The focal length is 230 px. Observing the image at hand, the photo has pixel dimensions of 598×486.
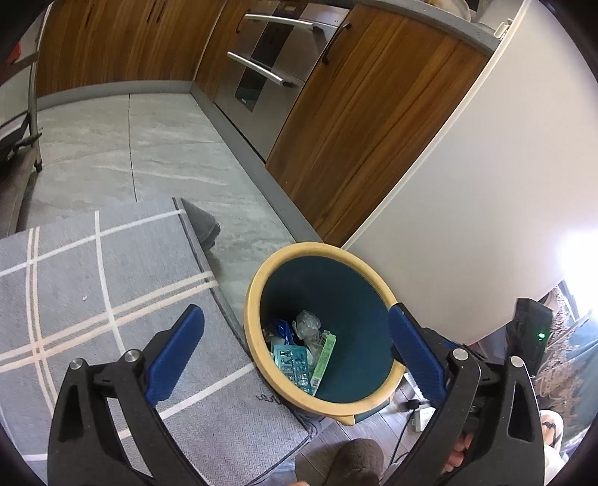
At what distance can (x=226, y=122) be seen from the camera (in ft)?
3.002

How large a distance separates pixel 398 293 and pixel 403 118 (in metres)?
0.359

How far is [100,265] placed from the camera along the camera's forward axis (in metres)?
0.212

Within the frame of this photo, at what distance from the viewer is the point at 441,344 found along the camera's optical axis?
7.1cm

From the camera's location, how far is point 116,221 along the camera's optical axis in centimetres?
25.8

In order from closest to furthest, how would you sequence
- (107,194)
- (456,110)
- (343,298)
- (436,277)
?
(456,110) → (436,277) → (343,298) → (107,194)

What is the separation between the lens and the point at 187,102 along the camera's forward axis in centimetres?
109.8

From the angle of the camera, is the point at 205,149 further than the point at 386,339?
Yes

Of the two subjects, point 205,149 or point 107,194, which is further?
point 205,149

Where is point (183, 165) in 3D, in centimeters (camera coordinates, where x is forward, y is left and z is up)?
(74.0, 41.5, 29.6)

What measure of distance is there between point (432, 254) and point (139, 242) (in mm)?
438

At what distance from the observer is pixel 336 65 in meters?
0.461

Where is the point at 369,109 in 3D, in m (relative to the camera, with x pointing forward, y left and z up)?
(0.444, -0.169, 0.312)

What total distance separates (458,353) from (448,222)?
11.86 inches

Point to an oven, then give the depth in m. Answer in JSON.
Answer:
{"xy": [269, 71], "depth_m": 0.637}

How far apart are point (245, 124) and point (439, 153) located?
0.752 meters

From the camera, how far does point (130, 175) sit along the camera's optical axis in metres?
0.598

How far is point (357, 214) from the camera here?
54.2 centimetres

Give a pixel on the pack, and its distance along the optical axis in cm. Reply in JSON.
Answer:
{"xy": [293, 361], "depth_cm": 35.7}
